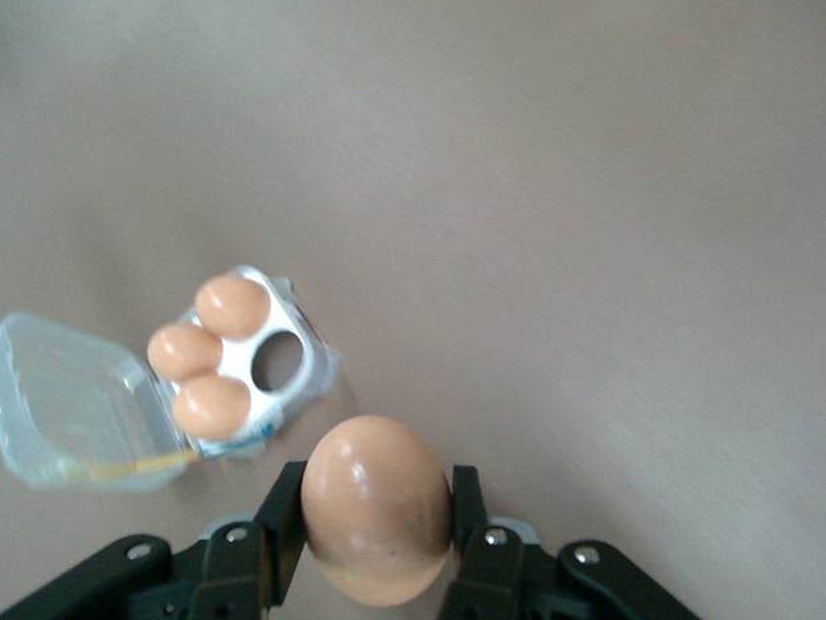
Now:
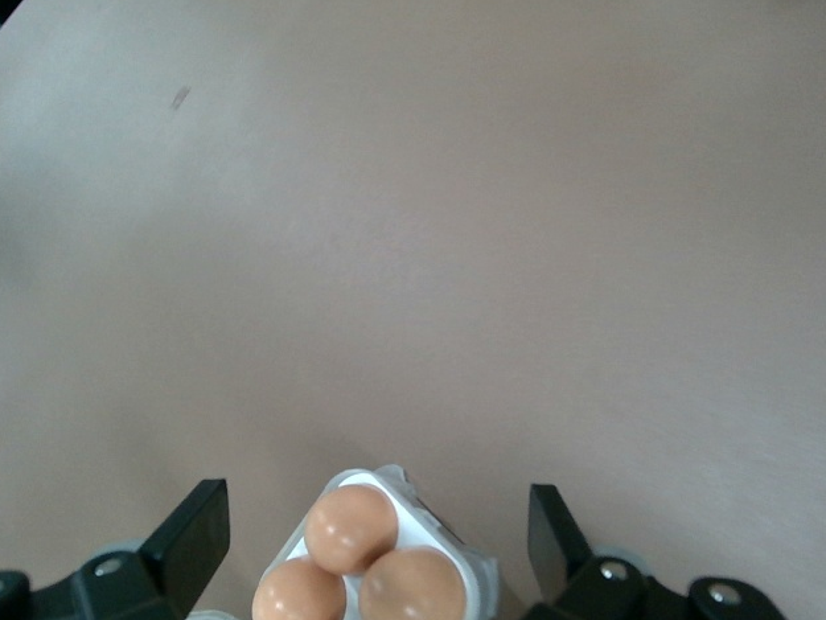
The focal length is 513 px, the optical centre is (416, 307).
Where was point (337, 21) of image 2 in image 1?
out of view
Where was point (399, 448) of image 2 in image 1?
[294, 268]
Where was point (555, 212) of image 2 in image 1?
[464, 101]
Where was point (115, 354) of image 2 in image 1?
[83, 161]
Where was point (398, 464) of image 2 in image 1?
[289, 277]
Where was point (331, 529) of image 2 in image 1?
[216, 301]
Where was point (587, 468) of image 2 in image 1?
[424, 301]
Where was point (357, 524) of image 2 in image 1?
[238, 303]
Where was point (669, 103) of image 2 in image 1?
[581, 25]
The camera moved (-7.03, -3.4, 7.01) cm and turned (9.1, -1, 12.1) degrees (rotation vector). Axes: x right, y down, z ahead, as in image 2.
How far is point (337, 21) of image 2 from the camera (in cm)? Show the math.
Match in image 1: out of view, so can't triangulate
Depth by eye ≈ 49.1 cm
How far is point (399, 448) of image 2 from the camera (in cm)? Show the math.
Match in image 1: (294, 268)
Lens distortion: small
Without the rotation = (294, 268) rotated by (-9.1, 1, -12.1) degrees = (306, 375)
Parallax in x = 306 - 399 = -93 px
Pixels from centre = 306 - 416 = -110 px
Depth = (focal length * move right - pixels from centre * move ahead) / parallax = (513 * (-7.03) - (-110) * 7.01) / (-93) = (-3606.39 - (-771.1)) / (-93) = -2835.29 / (-93) = 30.5 cm
